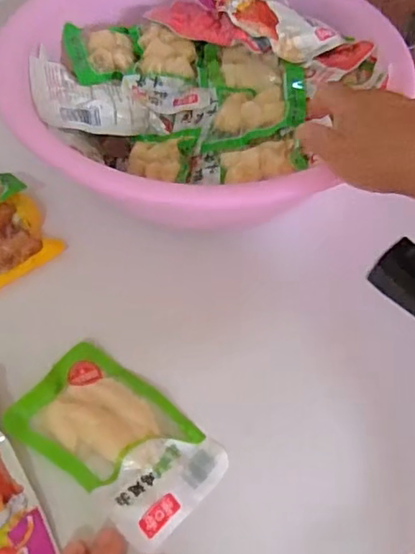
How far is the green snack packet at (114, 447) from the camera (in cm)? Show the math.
Edge pixels: (44, 376), (194, 509)
Physical size ≈ 13.1 cm
Apparent size = √((194 - 44)² + (509 - 376)²) = 200 px
Focal length ≈ 560 px
Distance from the camera = focal length × physical size / apparent size = 560 × 13.1 / 200 = 36.7 cm
